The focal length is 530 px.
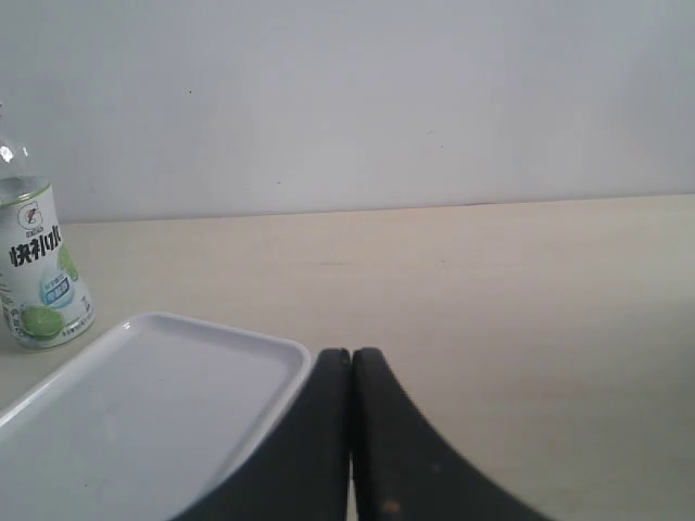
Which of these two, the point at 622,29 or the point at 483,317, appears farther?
the point at 622,29

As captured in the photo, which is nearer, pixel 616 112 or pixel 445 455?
pixel 445 455

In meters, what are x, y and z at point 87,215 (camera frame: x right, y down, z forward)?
(-0.346, -0.032, 0.724)

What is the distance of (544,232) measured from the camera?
2.114ft

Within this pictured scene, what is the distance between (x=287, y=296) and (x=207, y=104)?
28.1 cm

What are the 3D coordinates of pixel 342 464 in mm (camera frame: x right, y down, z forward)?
(0, 34, 80)

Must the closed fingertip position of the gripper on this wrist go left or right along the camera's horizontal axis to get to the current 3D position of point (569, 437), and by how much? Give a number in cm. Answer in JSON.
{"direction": "right", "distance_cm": 15.1}

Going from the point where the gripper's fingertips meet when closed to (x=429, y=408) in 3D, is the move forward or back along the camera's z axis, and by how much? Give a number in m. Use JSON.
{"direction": "forward", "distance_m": 0.266}

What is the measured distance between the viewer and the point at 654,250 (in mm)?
611

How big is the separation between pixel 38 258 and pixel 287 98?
1.111ft

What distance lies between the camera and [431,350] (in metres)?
0.45

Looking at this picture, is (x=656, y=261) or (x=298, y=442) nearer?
(x=298, y=442)

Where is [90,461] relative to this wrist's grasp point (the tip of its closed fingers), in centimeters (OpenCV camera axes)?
(-16.4, 10.9, 22.6)

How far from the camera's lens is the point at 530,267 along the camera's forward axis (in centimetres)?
56.7

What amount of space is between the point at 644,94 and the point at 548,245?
0.23m

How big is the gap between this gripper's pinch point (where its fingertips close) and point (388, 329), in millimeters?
353

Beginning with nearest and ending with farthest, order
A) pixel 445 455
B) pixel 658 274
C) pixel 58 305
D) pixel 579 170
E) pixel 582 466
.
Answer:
pixel 445 455
pixel 582 466
pixel 58 305
pixel 658 274
pixel 579 170

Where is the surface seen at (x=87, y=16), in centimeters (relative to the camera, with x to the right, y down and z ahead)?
(-28.5, -24.6, 59.7)

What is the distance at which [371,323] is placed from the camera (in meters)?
0.47

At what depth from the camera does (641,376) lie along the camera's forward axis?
1.388ft

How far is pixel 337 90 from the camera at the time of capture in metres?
0.65

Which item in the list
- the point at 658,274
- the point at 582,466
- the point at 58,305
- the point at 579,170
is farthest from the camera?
the point at 579,170

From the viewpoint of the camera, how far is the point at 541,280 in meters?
0.55

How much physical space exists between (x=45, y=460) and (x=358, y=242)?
372 millimetres

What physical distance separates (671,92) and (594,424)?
47.6 cm

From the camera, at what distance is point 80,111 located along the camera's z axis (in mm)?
656

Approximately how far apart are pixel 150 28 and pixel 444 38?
0.33 meters
